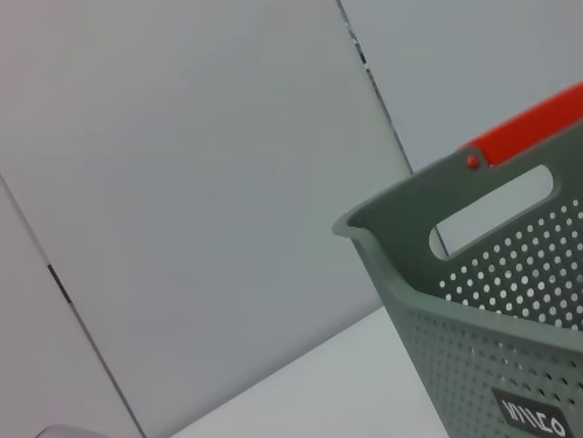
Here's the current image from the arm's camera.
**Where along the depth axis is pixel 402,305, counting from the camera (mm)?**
Around 456 mm.

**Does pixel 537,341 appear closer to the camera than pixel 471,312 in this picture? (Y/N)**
Y.

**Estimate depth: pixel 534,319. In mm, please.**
Around 591 mm.

